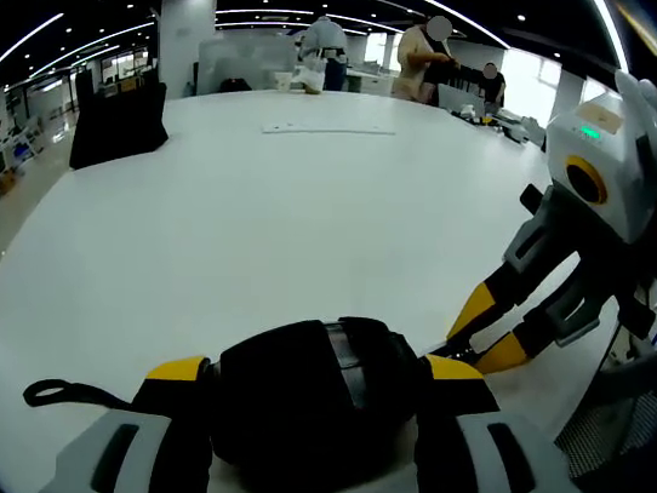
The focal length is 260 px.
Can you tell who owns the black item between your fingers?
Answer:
No, I can't tell from the photo who owns it.
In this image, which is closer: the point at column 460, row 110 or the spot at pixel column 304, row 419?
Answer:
the spot at pixel column 304, row 419
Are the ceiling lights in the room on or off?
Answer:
On
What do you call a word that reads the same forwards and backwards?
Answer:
A word that reads the same in both directions is called a palindrome.
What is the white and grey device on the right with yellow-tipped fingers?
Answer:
Another robot gripper
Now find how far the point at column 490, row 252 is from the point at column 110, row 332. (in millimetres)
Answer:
376 millimeters
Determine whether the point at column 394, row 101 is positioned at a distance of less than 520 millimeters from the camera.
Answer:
no
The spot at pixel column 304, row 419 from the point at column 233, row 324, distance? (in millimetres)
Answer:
118 millimeters
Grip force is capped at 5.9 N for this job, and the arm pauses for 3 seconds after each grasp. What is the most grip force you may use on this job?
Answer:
The grip force may be at most 5.9 N.
